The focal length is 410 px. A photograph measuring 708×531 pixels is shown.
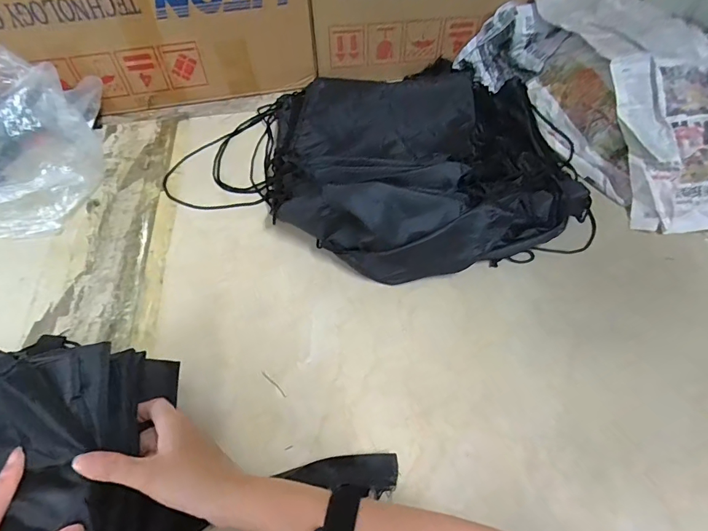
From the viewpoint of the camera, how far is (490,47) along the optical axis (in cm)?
76.5

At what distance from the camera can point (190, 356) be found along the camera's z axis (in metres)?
0.47

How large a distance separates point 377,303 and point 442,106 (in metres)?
0.40

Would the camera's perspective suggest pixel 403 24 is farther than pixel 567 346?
Yes

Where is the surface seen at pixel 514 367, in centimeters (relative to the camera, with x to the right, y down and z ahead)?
(17.8, 11.3, 45.7)

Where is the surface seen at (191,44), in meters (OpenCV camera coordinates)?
(-0.283, -0.384, 0.719)

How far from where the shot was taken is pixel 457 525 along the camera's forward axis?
0.941ft

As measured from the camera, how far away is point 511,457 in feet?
1.33

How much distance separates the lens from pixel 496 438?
16.35 inches

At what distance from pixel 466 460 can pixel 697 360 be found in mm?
273

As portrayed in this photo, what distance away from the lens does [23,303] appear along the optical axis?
20.37 inches

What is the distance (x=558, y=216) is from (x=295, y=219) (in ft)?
1.11

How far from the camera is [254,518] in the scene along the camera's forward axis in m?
0.30

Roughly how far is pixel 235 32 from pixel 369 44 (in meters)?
0.24

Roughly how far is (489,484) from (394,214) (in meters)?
0.29

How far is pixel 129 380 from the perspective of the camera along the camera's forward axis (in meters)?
0.38

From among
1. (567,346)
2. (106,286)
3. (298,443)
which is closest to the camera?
(298,443)

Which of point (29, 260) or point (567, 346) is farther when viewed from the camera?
point (29, 260)

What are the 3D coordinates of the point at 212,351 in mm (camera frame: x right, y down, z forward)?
(-164, 99, 478)

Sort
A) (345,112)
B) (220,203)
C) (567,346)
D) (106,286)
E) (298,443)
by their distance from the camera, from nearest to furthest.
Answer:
(298,443), (567,346), (106,286), (220,203), (345,112)

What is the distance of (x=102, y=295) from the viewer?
524mm

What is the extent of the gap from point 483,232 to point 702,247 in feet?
0.95

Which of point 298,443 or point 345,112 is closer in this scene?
point 298,443
